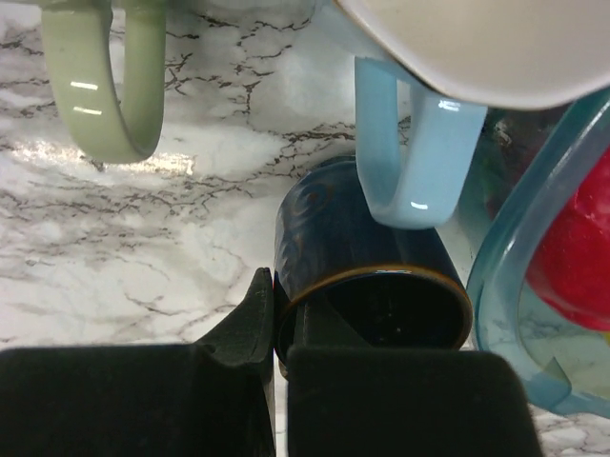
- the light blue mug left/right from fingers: right by 29 mm
